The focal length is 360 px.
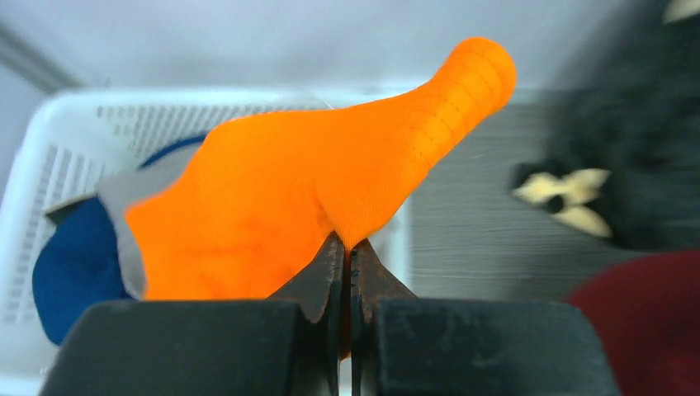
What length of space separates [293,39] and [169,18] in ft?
0.398

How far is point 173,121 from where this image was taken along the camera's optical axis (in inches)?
14.41

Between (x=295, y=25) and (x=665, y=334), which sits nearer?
(x=665, y=334)

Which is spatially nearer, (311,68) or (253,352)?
(253,352)

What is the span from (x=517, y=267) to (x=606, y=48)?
0.254 m

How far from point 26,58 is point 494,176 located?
0.538 meters

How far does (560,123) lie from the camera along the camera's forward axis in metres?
0.433

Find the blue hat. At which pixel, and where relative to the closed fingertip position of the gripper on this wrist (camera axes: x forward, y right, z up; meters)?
(75, 273), offset (0.152, -0.232, -0.045)

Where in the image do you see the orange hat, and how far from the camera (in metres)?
(330, 173), 0.136 metres

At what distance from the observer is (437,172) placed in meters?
0.422

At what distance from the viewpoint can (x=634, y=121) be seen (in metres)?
0.325

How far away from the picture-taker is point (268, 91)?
342mm

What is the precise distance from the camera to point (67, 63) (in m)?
0.412

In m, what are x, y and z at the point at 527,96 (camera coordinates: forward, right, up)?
(0.443, 0.222, 0.129)

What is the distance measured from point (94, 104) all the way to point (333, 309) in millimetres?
380

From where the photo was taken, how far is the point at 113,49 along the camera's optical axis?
39.0 cm

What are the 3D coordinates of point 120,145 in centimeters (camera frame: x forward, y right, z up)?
(39.3, -25.6, 6.1)

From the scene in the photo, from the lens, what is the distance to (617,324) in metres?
0.251

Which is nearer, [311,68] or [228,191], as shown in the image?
[228,191]

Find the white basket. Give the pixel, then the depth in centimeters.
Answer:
(50,165), 34.1 centimeters
